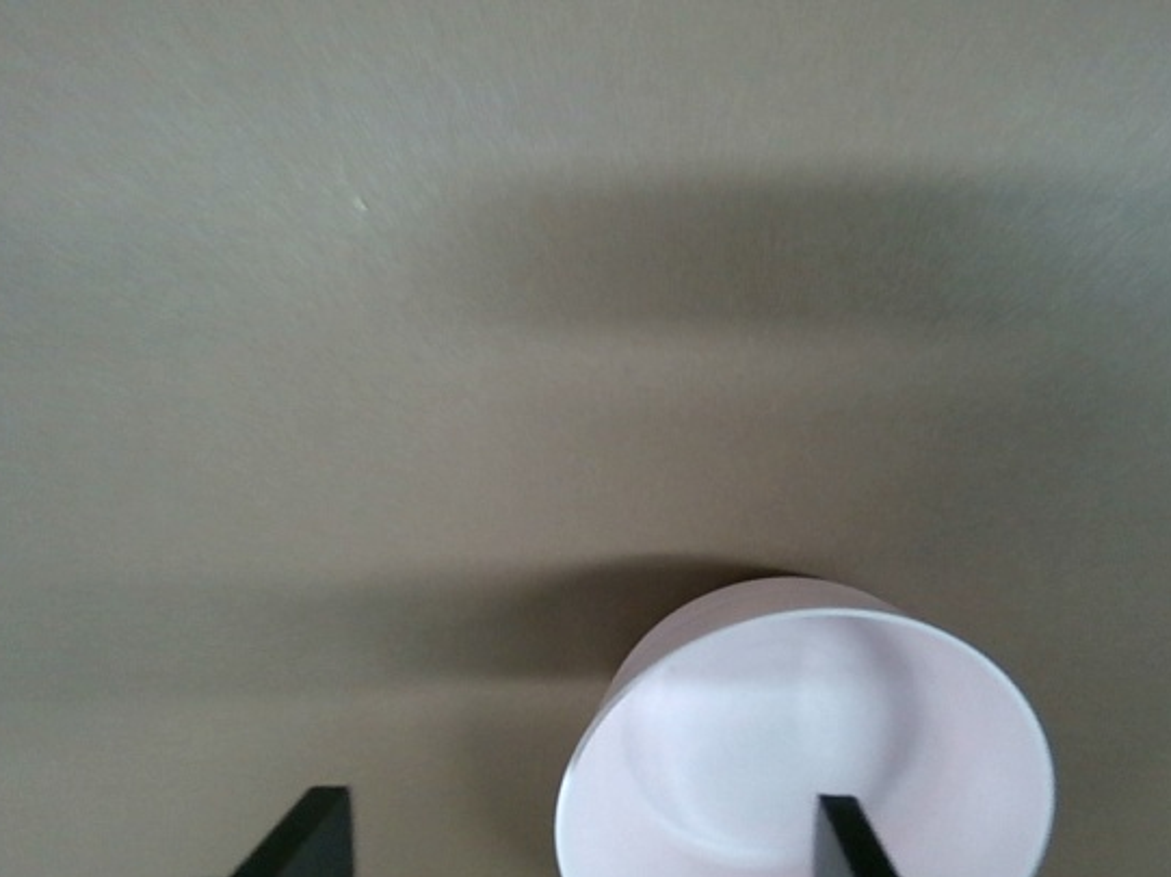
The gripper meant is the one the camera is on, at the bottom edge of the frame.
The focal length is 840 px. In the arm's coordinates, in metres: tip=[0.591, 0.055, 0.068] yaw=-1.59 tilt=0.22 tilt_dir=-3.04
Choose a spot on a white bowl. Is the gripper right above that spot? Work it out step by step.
White bowl: pixel (782, 691)
Spot straight below the gripper: (592, 668)
Gap right in the image ≈ 0.053 m
Gap up in the image ≈ -0.007 m
Image right, in the arm's axes = (cos(yaw), sin(yaw)) = (cos(-1.59), sin(-1.59)) = (-0.019, -1.000)
Image up, in the arm's axes = (-sin(yaw), cos(yaw)) = (1.000, -0.019)
Move = gap right * image right + gap up * image up = 0.053 * (-0.019, -1.000) + (-0.007) * (1.000, -0.019) = (-0.008, -0.053) m
Target = tip + move = (0.591, 0.055) + (-0.008, -0.053) = (0.583, 0.002) m
Distance to move = sqrt((-0.008)^2 + (-0.053)^2) = 0.054 m
Lined up (within 0.02 m)? 0.054 >= 0.02, so no
